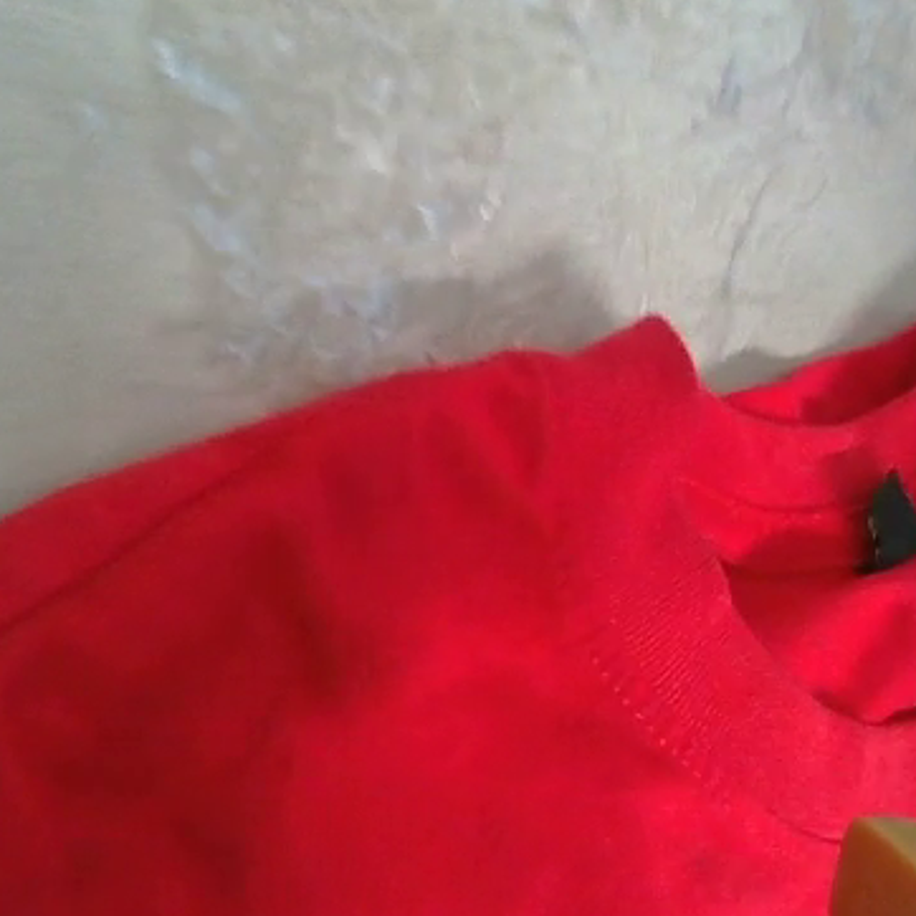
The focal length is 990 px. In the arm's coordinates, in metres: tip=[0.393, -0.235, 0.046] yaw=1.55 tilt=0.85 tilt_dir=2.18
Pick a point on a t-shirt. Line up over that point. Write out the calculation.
T-shirt: at (401, 747)
Spot straight below the gripper: (367, 836)
Error right in the picture: about 0.005 m
Error up in the picture: about 0.008 m
Picture right, in the arm's axes = (cos(yaw), sin(yaw)) = (cos(1.55), sin(1.55)) = (0.021, 1.000)
Picture up, in the arm's axes = (-sin(yaw), cos(yaw)) = (-1.000, 0.021)
Move = error right * picture right + error up * picture up = 0.005 * (0.021, 1.000) + 0.008 * (-1.000, 0.021) = (-0.008, 0.005) m
Target = tip + move = (0.393, -0.235) + (-0.008, 0.005) = (0.385, -0.230) m
Distance to move = sqrt((-0.008)^2 + 0.005^2) = 0.009 m
Lined up to begin with (within 0.02 m)? 0.009 < 0.02, so yes
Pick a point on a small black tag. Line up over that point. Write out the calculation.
Small black tag: at (894, 525)
Spot straight below the gripper: (367, 836)
Error right in the picture: about 0.115 m
Error up in the picture: about 0.032 m
Picture right, in the arm's axes = (cos(yaw), sin(yaw)) = (cos(1.55), sin(1.55)) = (0.021, 1.000)
Picture up, in the arm's axes = (-sin(yaw), cos(yaw)) = (-1.000, 0.021)
Move = error right * picture right + error up * picture up = 0.115 * (0.021, 1.000) + 0.032 * (-1.000, 0.021) = (-0.030, 0.116) m
Target = tip + move = (0.393, -0.235) + (-0.030, 0.116) = (0.363, -0.119) m
Distance to move = sqrt((-0.030)^2 + 0.116^2) = 0.120 m
Lined up to begin with (within 0.02 m)? 0.120 >= 0.02, so no
